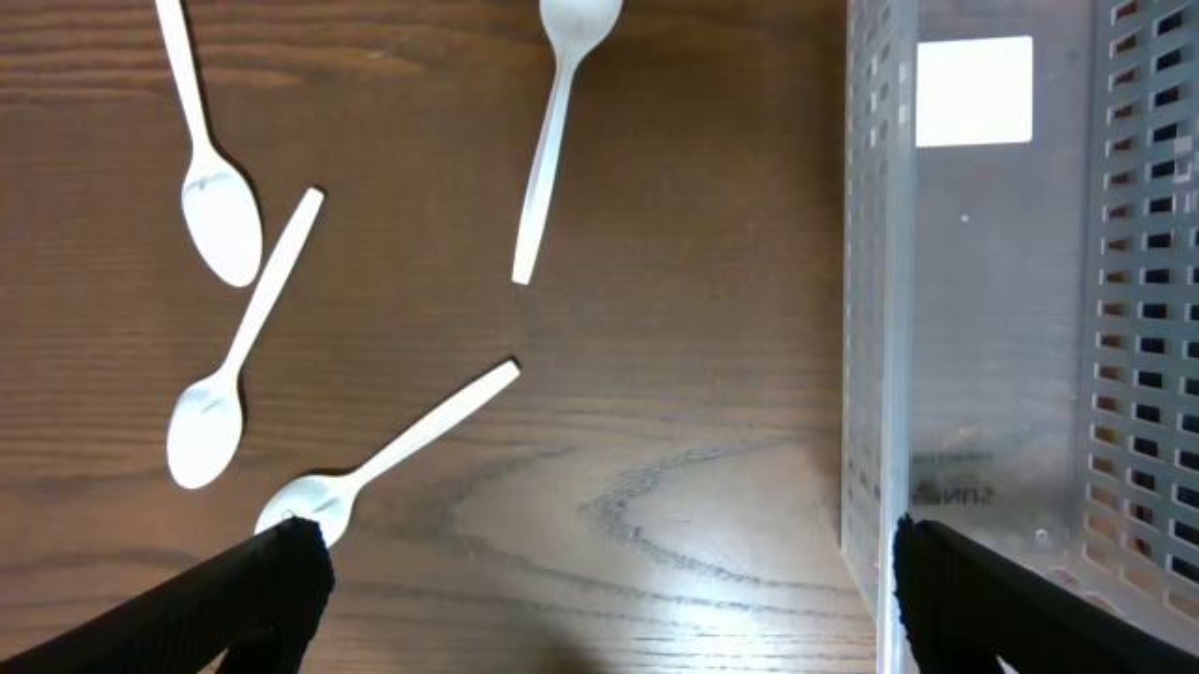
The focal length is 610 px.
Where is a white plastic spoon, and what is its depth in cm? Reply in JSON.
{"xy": [222, 218], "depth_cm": 29.7}
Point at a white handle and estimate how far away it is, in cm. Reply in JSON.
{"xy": [293, 236], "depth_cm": 29.6}
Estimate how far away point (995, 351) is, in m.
0.27
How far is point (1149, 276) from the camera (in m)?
0.24
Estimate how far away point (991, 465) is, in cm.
27.8
